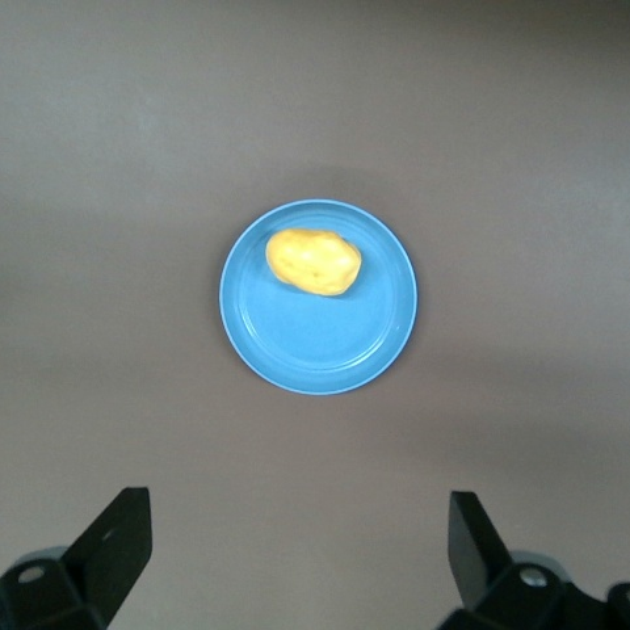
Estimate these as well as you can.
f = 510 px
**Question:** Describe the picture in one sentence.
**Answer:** A yellow, potato-like lump sits on a round blue plate on a plain grey-brown surface, with two black gripper fingers at the bottom corners.

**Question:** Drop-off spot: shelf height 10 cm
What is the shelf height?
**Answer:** The shelf height is 10 cm.

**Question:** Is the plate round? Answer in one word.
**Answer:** Yes

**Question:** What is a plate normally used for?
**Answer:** A plate is normally used for serving or holding food.

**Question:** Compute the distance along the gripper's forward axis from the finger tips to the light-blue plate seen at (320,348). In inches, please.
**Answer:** 14.5 in

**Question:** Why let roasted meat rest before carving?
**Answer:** Resting helps the meat keep its juices when it is cut.

